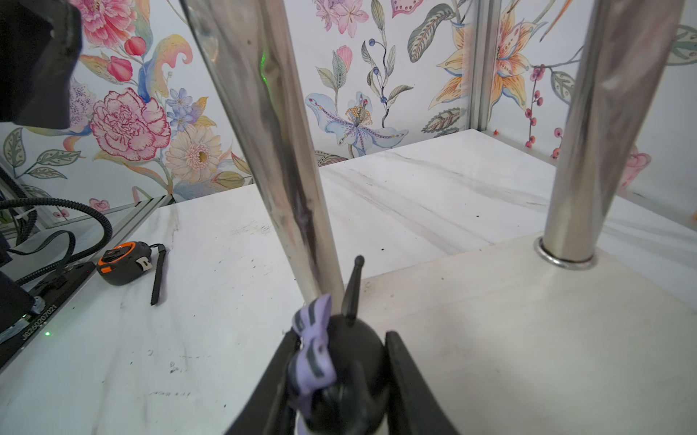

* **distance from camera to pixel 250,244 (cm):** 35
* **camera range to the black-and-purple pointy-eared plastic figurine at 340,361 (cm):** 7
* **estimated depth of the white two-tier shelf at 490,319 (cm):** 14
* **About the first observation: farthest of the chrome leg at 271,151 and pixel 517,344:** pixel 517,344
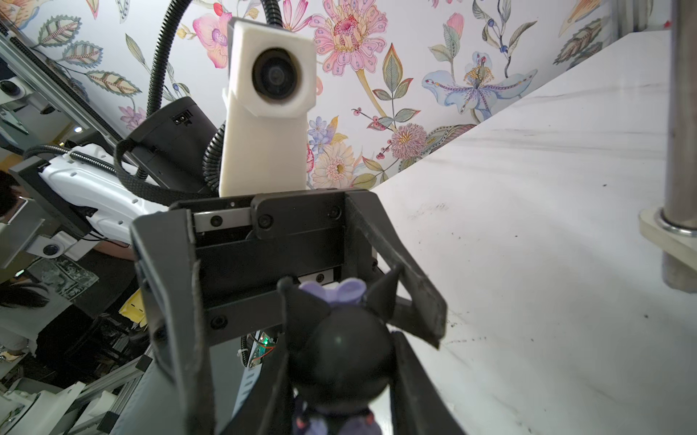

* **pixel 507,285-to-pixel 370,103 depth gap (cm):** 29
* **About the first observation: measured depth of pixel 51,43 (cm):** 10
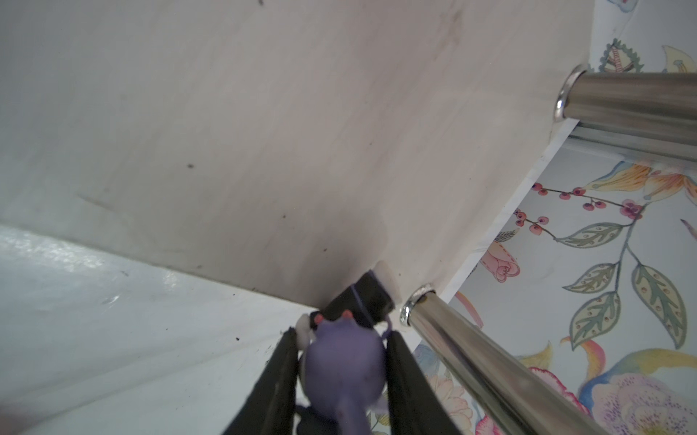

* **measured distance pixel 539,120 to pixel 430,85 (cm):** 11
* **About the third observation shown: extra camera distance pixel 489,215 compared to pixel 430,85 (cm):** 7
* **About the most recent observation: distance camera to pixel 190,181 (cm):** 6
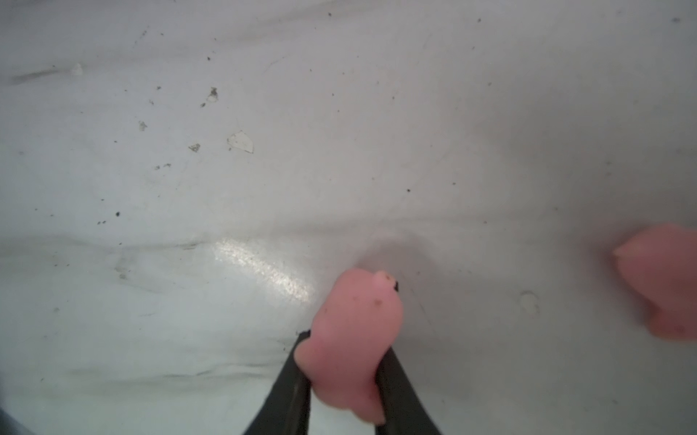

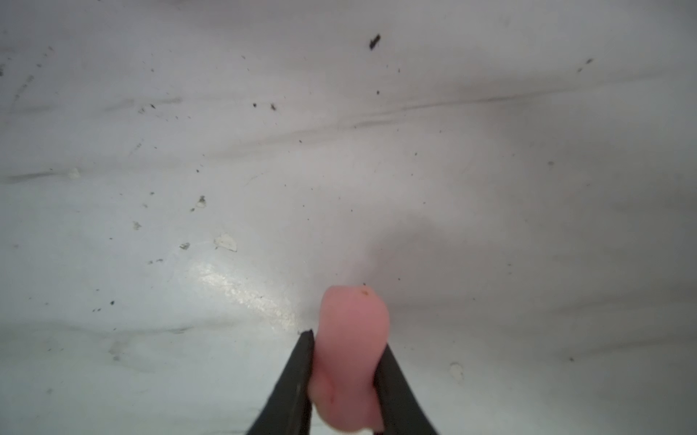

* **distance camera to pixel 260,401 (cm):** 13
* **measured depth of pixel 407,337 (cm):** 13
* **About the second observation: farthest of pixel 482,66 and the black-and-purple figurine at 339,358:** pixel 482,66
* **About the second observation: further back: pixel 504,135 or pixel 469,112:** pixel 469,112
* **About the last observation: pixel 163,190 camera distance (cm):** 13
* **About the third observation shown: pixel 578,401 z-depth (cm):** 31
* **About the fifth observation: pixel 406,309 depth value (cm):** 13
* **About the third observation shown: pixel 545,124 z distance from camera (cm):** 15
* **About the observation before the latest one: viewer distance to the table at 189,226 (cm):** 11
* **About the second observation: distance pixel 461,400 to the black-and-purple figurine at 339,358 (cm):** 22
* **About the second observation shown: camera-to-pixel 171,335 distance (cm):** 6
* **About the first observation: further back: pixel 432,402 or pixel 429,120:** pixel 429,120
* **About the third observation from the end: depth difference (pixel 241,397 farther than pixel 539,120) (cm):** 6
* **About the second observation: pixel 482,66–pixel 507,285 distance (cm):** 46
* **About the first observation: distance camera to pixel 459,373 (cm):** 12
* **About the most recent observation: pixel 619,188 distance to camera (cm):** 12
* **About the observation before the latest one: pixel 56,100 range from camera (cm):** 12
